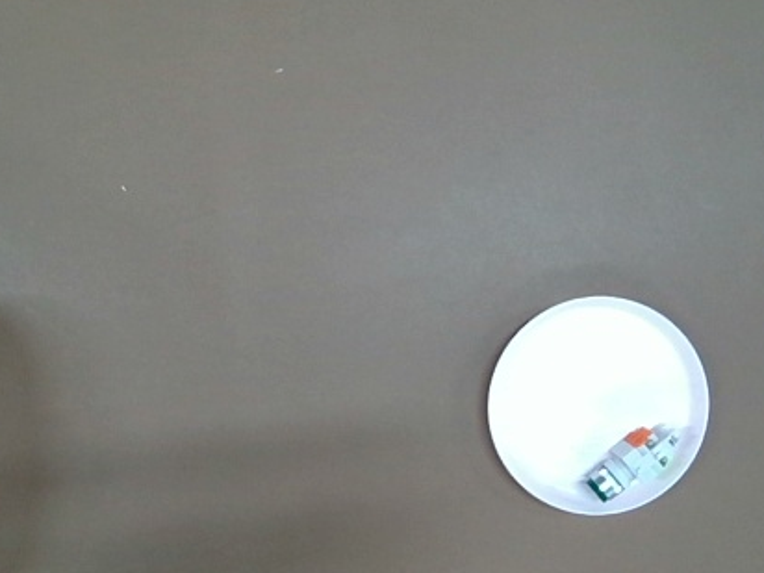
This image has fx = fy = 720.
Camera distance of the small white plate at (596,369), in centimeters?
61.4
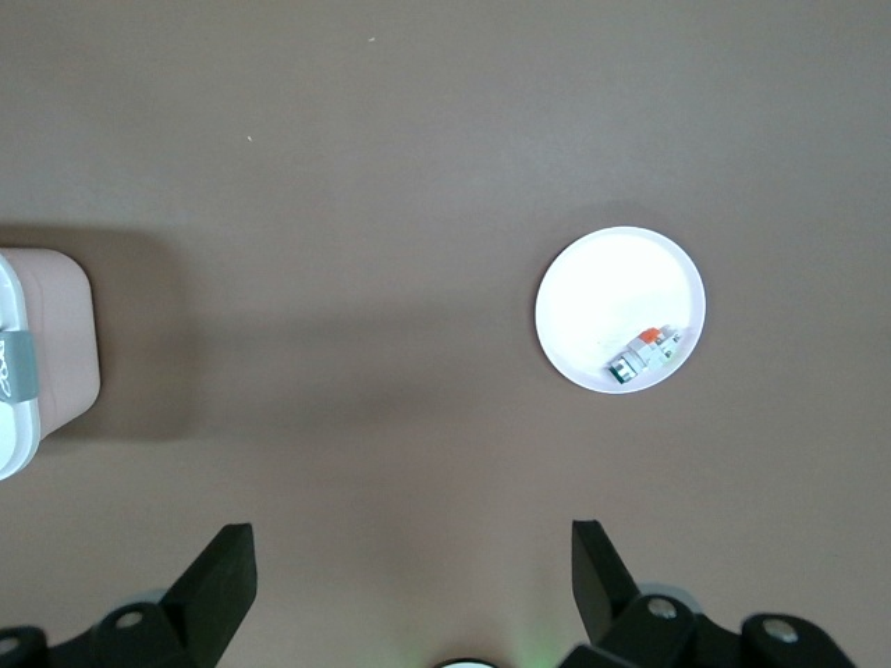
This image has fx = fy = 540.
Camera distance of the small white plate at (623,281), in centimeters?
59.7
